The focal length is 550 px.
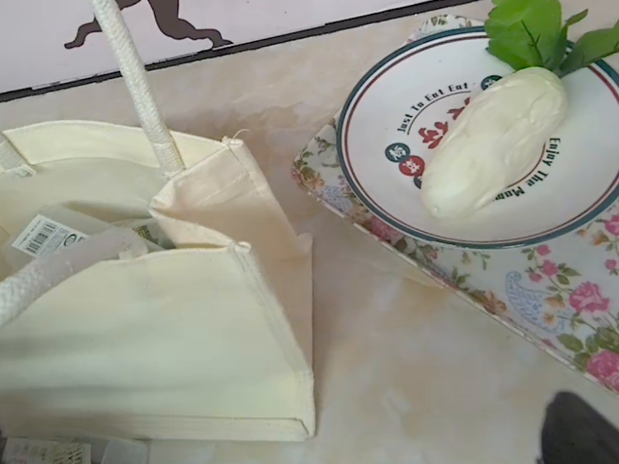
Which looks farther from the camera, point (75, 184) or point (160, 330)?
point (75, 184)

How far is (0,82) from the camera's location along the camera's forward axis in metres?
0.632

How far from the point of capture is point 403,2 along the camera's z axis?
0.557 m

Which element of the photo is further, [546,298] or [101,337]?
[546,298]

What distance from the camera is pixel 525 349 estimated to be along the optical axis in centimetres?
34.1

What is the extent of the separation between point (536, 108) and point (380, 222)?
125 mm

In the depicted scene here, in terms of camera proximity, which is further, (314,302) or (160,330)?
(314,302)

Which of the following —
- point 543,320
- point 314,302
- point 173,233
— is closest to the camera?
point 173,233

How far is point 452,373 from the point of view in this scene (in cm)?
34.3

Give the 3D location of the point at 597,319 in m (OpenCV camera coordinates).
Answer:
(0.160, 0.042, 0.338)

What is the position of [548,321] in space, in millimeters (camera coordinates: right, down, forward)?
(136, 44, 344)

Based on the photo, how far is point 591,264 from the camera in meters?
0.354

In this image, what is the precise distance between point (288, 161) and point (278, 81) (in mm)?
97

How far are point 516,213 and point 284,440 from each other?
0.630 feet

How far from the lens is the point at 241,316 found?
0.266 m

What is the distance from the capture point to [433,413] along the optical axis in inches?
13.22

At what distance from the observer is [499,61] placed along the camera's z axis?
1.447 feet

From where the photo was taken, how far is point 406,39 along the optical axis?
0.504 metres

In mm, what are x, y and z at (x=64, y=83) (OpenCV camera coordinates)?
(-295, -166, 627)

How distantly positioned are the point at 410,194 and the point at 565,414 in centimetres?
30.7

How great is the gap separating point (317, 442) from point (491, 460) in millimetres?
92

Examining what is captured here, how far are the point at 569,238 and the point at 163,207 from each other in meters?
0.252

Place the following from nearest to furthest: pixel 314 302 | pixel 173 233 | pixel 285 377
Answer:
pixel 173 233
pixel 285 377
pixel 314 302
